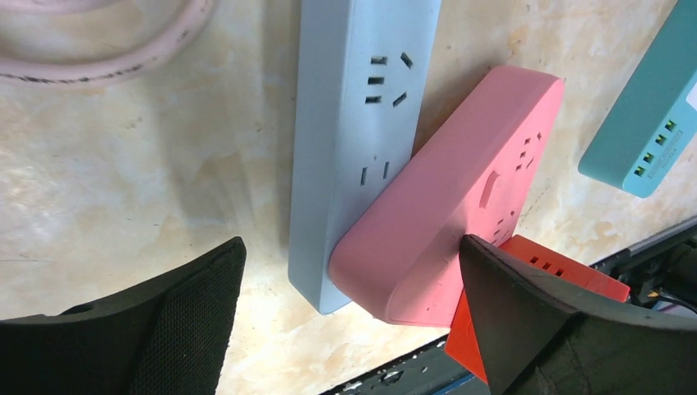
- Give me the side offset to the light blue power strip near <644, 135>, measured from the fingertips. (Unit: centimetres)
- right by 18.0cm
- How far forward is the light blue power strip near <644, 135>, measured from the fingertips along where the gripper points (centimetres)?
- 8.9cm
